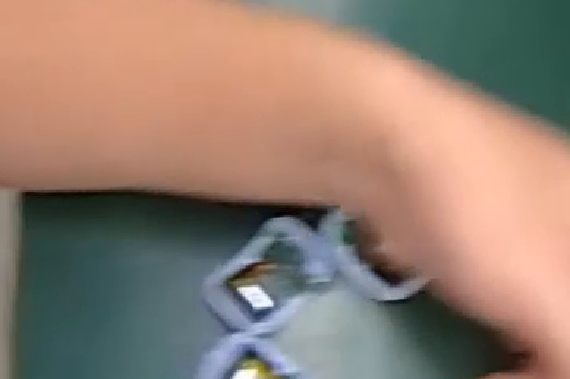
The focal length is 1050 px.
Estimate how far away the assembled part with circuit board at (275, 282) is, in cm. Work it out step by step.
Opposite edges: (220, 323), (323, 236)
Physical size: about 5.0 cm
Size in the image = sqrt((323 - 220)^2 + (323 - 236)^2) = 135 px
Depth = focal length * physical size / size in the image = 1050 * 5.0 / 135 = 38.9 cm
